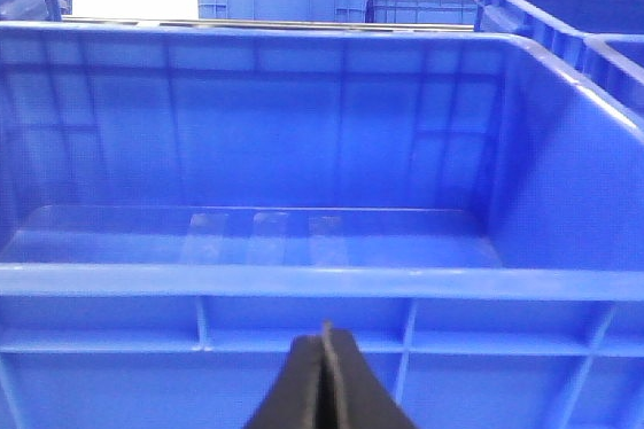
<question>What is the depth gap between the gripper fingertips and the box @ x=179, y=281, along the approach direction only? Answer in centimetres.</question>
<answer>6.0cm in the pointing direction.</answer>
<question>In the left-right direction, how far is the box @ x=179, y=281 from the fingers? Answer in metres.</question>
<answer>Probably 0.045m left.</answer>
